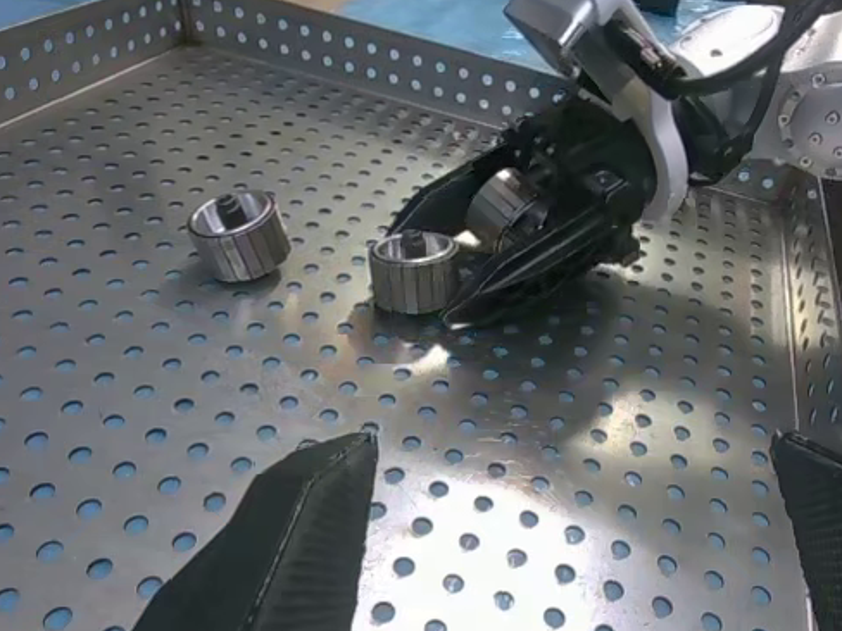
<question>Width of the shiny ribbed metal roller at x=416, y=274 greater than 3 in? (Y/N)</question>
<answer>N.</answer>
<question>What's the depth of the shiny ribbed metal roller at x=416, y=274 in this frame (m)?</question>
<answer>0.256 m.</answer>
